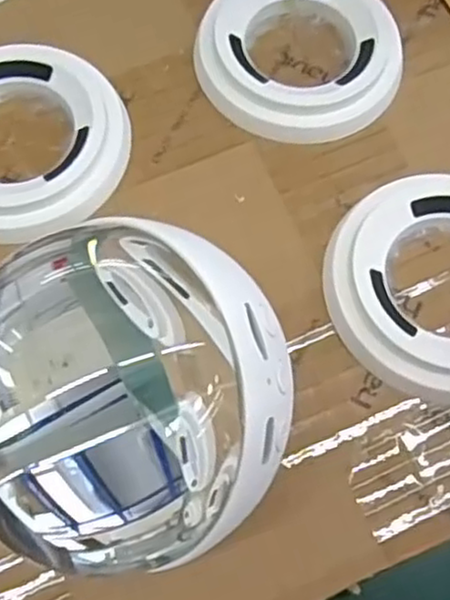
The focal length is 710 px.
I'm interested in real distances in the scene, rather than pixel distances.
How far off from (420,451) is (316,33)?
0.151 meters

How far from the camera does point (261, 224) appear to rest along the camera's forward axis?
0.749ft

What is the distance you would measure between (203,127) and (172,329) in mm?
112

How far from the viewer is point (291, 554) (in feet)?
0.629

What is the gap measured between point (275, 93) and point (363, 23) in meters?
0.044

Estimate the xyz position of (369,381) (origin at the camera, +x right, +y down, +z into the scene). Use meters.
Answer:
(0.043, 0.024, 0.212)

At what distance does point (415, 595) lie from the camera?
0.199m

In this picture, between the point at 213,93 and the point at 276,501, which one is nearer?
the point at 276,501

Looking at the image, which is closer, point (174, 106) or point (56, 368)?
point (56, 368)

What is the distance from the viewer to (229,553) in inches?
7.42

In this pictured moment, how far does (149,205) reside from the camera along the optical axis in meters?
0.228

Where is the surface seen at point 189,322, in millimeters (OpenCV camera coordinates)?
(-7, 5, 151)

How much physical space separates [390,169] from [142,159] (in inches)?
3.28

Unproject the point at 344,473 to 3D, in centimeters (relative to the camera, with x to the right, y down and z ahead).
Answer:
(3.3, 4.8, 20.0)

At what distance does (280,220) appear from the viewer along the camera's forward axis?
229 millimetres

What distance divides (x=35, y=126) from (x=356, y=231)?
0.115m

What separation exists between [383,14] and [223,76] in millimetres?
63

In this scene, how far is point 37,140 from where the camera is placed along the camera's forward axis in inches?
9.39

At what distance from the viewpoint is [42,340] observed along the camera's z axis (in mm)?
140

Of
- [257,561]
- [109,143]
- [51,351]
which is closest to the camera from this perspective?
[51,351]

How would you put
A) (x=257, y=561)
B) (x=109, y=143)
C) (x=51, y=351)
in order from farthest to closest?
(x=109, y=143), (x=257, y=561), (x=51, y=351)

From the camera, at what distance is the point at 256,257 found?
224mm

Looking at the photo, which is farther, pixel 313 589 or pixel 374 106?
pixel 374 106
